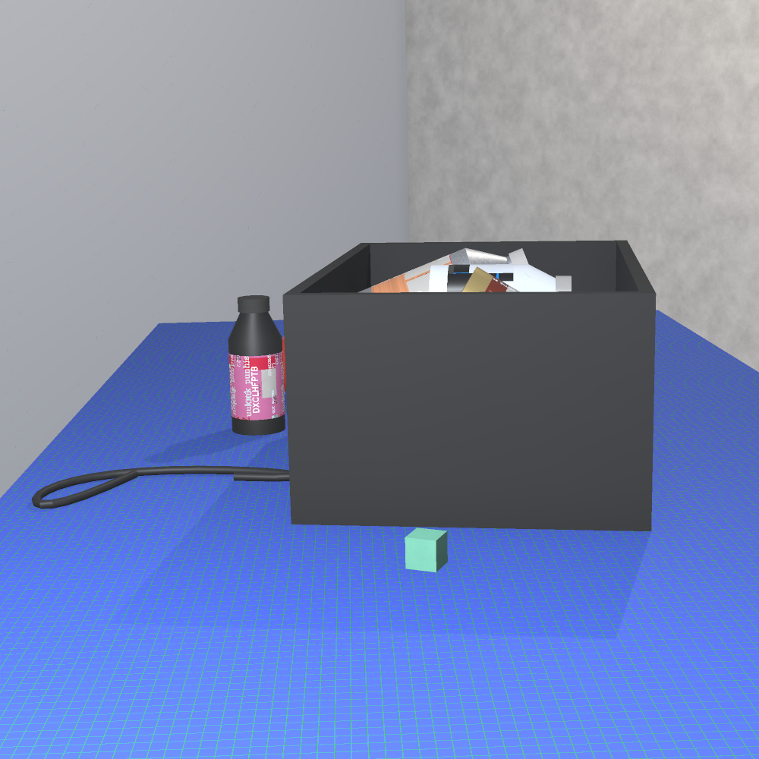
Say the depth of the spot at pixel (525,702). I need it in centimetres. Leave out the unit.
66.1
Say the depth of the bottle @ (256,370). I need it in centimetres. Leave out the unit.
121.9
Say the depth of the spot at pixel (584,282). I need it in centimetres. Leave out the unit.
126.3
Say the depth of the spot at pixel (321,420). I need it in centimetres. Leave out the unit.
94.0
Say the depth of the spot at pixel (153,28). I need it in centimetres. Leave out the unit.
368.9
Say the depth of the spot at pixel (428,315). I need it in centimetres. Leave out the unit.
91.5
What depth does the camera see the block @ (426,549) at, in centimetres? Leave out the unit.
85.1
